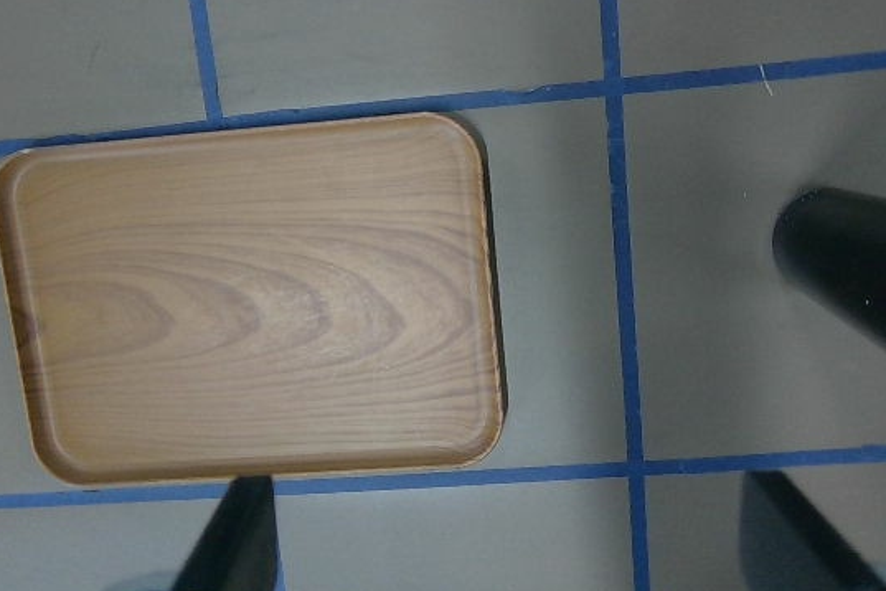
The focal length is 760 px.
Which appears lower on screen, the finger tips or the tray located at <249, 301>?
The finger tips
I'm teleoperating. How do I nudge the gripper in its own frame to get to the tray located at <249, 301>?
Left: 136mm / down: 31mm / forward: 326mm
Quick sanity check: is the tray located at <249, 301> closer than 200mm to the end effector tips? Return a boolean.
False
